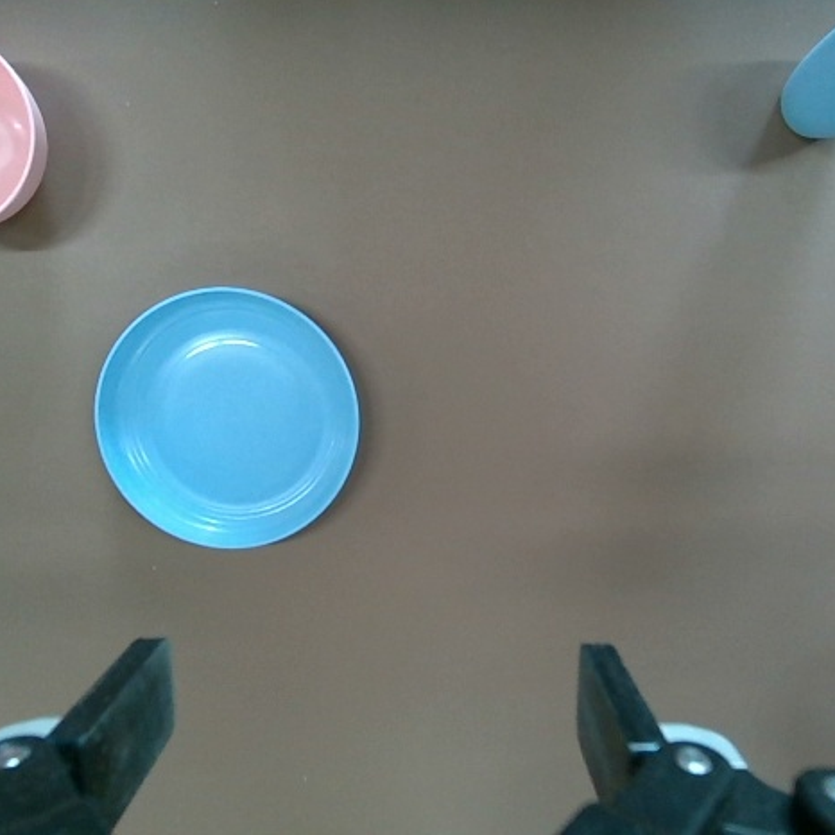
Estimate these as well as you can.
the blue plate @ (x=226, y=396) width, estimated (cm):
19.9
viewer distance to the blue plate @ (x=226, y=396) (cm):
53.4
